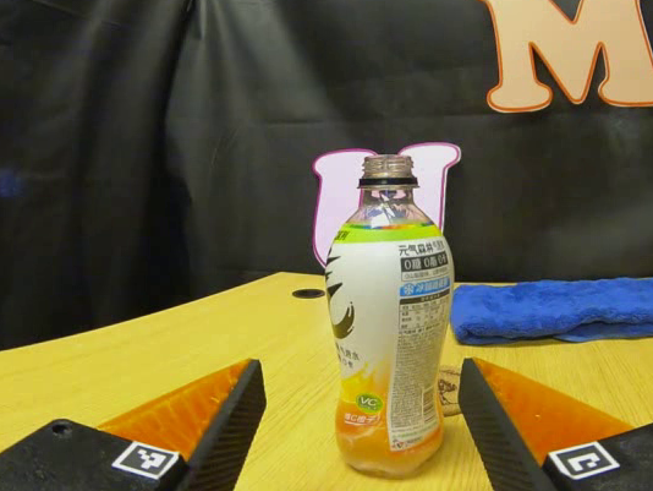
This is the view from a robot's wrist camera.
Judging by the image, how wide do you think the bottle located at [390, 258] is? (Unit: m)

0.055 m

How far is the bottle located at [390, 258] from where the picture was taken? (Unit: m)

0.165 m

